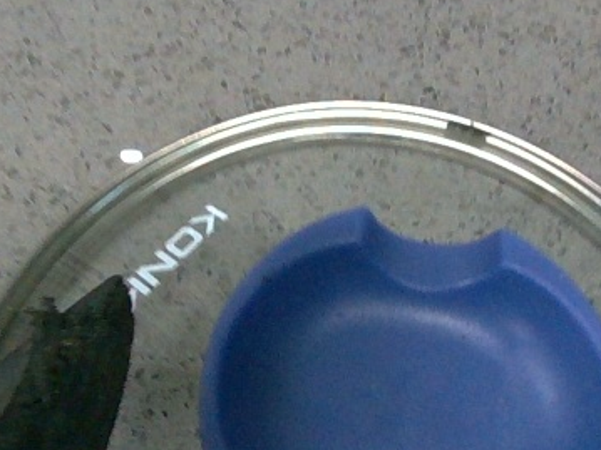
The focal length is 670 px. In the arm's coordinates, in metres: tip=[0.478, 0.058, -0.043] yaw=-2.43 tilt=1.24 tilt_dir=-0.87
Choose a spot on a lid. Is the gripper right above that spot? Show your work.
Lid: at (205, 206)
Spot straight below the gripper: (408, 303)
Offset right in the image ≈ -0.041 m
Offset up in the image ≈ 0.047 m
Image right, in the arm's axes = (cos(yaw), sin(yaw)) = (cos(-2.43), sin(-2.43)) = (-0.757, -0.653)
Image up, in the arm's axes = (-sin(yaw), cos(yaw)) = (0.653, -0.757)
Move = offset right * image right + offset up * image up = -0.041 * (-0.757, -0.653) + 0.047 * (0.653, -0.757) = (0.062, -0.009) m
Target = tip + move = (0.478, 0.058) + (0.062, -0.009) = (0.540, 0.049) m
Distance to move = sqrt(0.062^2 + (-0.009)^2) = 0.063 m
Lined up (within 0.02 m)? 0.063 >= 0.02, so no
